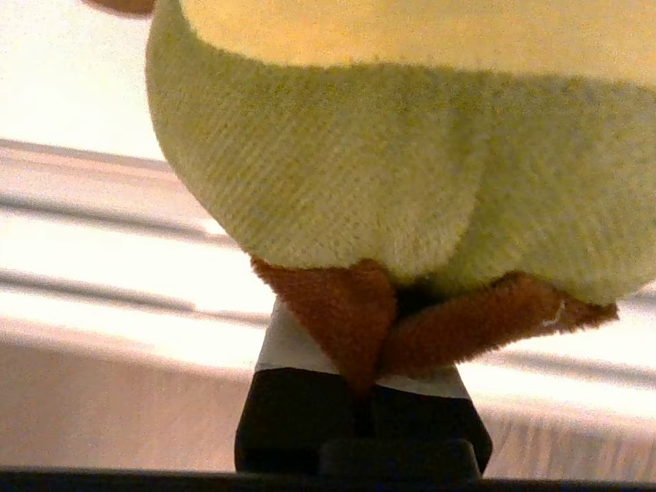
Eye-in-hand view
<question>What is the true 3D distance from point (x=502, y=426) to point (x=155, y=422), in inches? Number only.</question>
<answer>9.3</answer>
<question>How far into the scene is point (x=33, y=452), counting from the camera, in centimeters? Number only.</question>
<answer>28.5</answer>
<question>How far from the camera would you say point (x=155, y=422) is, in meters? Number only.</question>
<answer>0.290</answer>
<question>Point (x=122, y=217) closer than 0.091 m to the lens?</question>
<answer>no</answer>
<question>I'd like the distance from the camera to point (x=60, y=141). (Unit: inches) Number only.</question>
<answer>8.1</answer>
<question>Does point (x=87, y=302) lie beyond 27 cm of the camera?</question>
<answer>no</answer>
